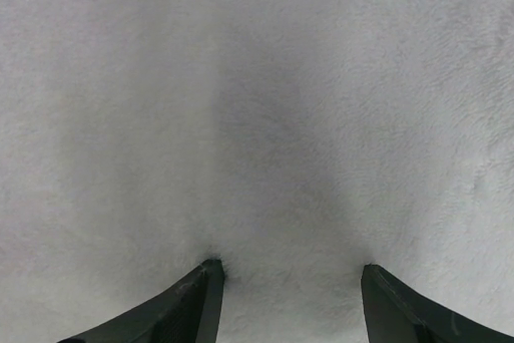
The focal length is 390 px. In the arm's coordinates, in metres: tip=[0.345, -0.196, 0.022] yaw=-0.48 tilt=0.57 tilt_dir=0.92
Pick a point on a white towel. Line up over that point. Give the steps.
White towel: at (300, 112)
Where the gripper would land: (291, 272)
Gap right in the picture: about 0.003 m
Gap up in the picture: about 0.059 m
Picture right, in the arm's axes = (cos(yaw), sin(yaw)) = (cos(-0.48), sin(-0.48)) = (0.887, -0.462)
Picture up, in the arm's axes = (-sin(yaw), cos(yaw)) = (0.462, 0.887)
Move = gap right * picture right + gap up * picture up = 0.003 * (0.887, -0.462) + 0.059 * (0.462, 0.887) = (0.030, 0.051) m
New position = tip + move = (0.345, -0.196) + (0.030, 0.051) = (0.375, -0.145) m
Length of the move = sqrt(0.030^2 + 0.051^2) = 0.059 m
Lined up before moving (within 0.02 m)? 0.059 >= 0.02, so no
